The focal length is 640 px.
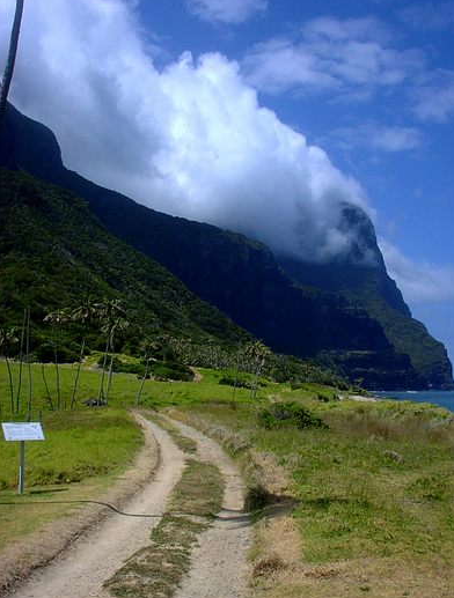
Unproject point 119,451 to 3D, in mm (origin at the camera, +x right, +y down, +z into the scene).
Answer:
(-4817, 6888, 28731)

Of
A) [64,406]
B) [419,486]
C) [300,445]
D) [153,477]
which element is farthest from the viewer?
[64,406]

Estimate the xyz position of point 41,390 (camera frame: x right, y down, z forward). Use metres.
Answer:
(-21.72, 10.73, 75.04)

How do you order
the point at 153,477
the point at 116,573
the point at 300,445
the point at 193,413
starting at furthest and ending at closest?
the point at 193,413 > the point at 300,445 > the point at 153,477 > the point at 116,573

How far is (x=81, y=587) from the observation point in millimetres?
11150

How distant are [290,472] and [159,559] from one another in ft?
32.3

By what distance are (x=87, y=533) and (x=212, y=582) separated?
4.12 metres

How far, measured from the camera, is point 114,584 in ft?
36.6

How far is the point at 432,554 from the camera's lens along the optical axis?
12192mm

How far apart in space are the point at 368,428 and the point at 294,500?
68.1 feet

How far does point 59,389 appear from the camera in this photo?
74.5m

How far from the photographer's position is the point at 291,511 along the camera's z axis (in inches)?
651

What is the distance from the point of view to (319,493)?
18.4 meters

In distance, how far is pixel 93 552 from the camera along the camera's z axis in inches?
532

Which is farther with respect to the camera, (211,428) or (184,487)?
(211,428)

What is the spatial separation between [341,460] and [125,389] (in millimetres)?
58032

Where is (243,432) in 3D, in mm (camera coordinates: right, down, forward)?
(935, 7419, 35389)

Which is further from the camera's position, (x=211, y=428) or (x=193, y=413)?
(x=193, y=413)

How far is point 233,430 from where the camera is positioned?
37208mm

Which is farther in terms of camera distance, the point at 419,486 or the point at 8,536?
the point at 419,486

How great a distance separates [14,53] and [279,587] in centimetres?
1175

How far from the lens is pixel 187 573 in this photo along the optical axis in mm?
12377

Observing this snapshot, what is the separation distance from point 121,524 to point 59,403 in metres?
53.7
